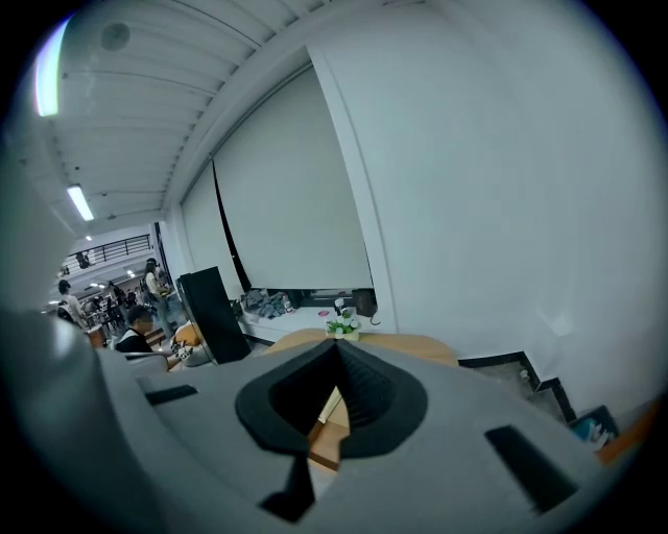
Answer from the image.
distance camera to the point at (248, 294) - 5 feet.
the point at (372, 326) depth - 3 feet.
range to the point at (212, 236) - 7 feet.
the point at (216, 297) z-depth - 5 feet.
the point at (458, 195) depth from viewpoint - 2 feet.
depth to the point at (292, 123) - 3 feet.
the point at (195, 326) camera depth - 4 feet.
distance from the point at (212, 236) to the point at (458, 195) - 9 feet.
